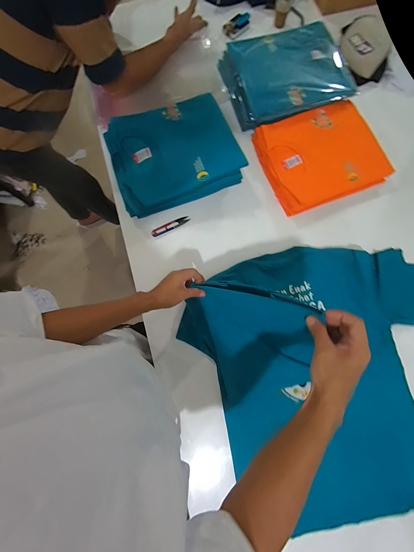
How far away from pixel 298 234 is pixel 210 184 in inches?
11.34

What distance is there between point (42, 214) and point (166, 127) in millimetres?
1464

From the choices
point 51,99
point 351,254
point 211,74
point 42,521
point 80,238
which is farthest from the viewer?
point 80,238

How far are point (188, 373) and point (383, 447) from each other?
50.3 cm

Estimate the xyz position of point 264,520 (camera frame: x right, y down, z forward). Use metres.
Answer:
(0.077, 0.328, 0.297)

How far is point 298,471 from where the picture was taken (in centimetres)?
30.1

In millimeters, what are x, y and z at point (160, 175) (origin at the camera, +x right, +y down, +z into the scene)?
(-131, -282, 622)

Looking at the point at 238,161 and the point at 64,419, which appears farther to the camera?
the point at 238,161

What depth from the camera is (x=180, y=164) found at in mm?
613

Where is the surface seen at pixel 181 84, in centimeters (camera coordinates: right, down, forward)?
(-9.3, -69.3, 80.3)

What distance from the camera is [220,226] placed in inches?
26.30

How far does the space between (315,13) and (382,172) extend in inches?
26.83

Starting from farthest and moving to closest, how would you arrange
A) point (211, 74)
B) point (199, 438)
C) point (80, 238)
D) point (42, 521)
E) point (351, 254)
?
point (80, 238) → point (211, 74) → point (351, 254) → point (199, 438) → point (42, 521)

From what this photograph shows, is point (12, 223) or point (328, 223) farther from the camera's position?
point (12, 223)

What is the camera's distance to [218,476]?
532mm

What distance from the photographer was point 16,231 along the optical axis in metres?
1.586

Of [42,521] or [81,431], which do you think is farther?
[81,431]

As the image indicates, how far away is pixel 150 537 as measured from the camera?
229 mm

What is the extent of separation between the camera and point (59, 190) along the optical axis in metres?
1.186

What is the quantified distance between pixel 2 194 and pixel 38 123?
3.608 feet

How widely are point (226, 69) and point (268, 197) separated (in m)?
0.451

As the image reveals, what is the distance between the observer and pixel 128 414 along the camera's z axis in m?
0.333

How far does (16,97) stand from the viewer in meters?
0.641
